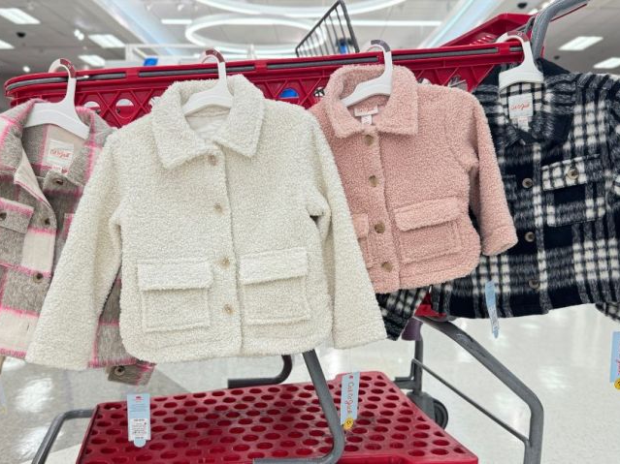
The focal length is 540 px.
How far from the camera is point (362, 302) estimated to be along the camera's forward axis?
108 cm

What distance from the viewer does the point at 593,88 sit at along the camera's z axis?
1.21m

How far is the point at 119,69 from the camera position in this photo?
117 cm

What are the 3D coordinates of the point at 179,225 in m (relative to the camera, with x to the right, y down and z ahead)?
(-0.26, -0.01, 1.05)

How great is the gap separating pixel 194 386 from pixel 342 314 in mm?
1629

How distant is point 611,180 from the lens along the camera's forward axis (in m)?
1.20

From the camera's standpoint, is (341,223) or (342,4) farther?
(342,4)

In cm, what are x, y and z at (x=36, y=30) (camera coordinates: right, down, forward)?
(-535, -395, 1033)

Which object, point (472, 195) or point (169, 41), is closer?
point (472, 195)

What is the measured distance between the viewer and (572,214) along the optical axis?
122cm

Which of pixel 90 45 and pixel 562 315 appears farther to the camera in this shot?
pixel 90 45

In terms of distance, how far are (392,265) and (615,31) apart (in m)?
10.9

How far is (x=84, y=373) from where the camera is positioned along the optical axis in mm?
2639

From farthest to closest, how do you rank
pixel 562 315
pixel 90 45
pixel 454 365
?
pixel 90 45
pixel 562 315
pixel 454 365

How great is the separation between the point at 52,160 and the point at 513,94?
1.05 m

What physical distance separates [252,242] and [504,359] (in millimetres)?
2208

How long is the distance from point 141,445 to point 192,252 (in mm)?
474

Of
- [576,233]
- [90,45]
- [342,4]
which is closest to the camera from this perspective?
[576,233]

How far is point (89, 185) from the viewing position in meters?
1.04

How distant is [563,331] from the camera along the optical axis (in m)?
3.35

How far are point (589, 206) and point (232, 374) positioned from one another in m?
1.87

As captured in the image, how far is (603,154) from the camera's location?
3.95ft

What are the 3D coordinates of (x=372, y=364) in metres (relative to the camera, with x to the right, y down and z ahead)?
(0.31, 0.67, 2.75)
